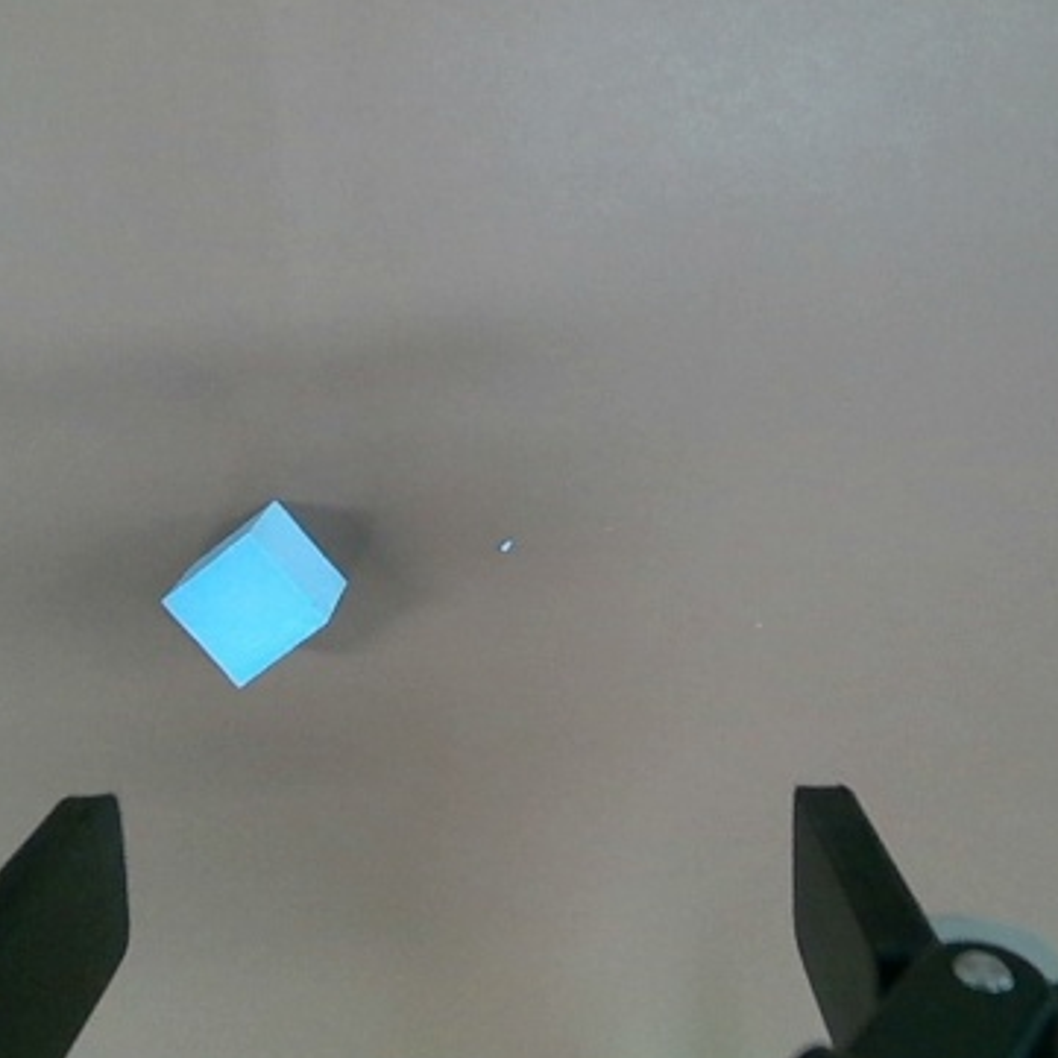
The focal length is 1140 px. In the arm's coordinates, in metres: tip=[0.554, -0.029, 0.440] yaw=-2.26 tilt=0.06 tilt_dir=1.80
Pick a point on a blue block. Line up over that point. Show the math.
Blue block: pixel (256, 596)
Where the gripper would land: (534, 374)
Offset right in the picture: about -0.138 m
Offset up in the picture: about -0.102 m
Picture right, in the arm's axes = (cos(yaw), sin(yaw)) = (cos(-2.26), sin(-2.26)) = (-0.636, -0.772)
Picture up, in the arm's axes = (-sin(yaw), cos(yaw)) = (0.772, -0.636)
Move = offset right * picture right + offset up * picture up = -0.138 * (-0.636, -0.772) + (-0.102) * (0.772, -0.636) = (0.009, 0.171) m
New position = tip + move = (0.554, -0.029) + (0.009, 0.171) = (0.563, 0.142) m
Length of the move = sqrt(0.009^2 + 0.171^2) = 0.171 m
Lined up before moving (within 0.02 m)? 0.171 >= 0.02, so no
